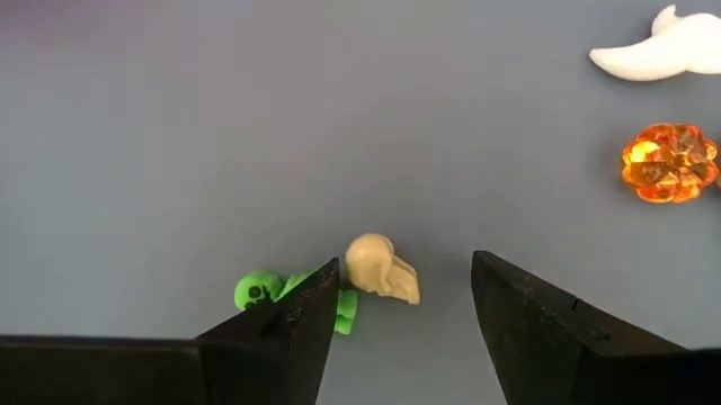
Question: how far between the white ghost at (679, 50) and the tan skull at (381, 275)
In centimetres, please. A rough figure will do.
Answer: 11cm

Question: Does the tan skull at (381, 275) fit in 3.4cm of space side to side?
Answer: yes

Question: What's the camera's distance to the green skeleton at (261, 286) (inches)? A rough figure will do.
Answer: 4in

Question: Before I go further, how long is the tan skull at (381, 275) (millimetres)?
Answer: 21mm

